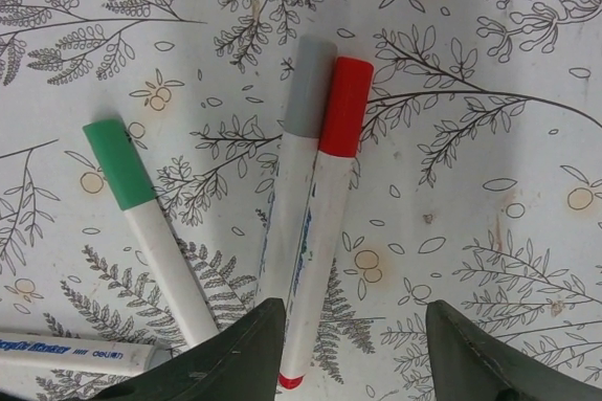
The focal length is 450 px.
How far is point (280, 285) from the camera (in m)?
0.17
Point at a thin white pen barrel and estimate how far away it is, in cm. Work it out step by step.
Position in the image: (175, 279)
Edge pixels: (155, 280), (187, 264)
Size in the image = √((187 − 155)² + (280 − 264)²) = 36 px
True size ≈ 1.3 cm
Depth = focal length × true size ÷ size in the image = 450 × 1.3 ÷ 36 = 16.2 cm
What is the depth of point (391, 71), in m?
0.15
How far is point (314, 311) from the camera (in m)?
0.17
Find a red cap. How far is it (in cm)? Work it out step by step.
Position in the image: (351, 80)
Edge pixels: (336, 156), (355, 58)
Size in the image = √((355 − 336)² + (156 − 58)²) = 100 px
True size ≈ 3.1 cm
Depth = focal length × true size ÷ size in the image = 450 × 3.1 ÷ 100 = 13.9 cm
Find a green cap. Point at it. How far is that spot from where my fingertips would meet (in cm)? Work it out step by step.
Where the fingertips would meet: pixel (354, 311), depth ≈ 14.9 cm
Green cap: pixel (119, 161), depth ≈ 15.6 cm
Ahead = object depth − fingertip depth = 15.6 − 14.9 = 0.7 cm
Right of the fingertips ≈ -8.2 cm
Down from the fingertips ≈ -5.1 cm
Distance = √(ahead² + right² + down²) = √(0.7² + (-8.2)² + (-5.1)²) = 9.7 cm
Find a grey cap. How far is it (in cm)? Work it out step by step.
Position in the image: (317, 50)
Edge pixels: (300, 135), (319, 38)
Size in the image = √((319 − 300)² + (135 − 38)²) = 99 px
True size ≈ 3.0 cm
Depth = focal length × true size ÷ size in the image = 450 × 3.0 ÷ 99 = 13.6 cm
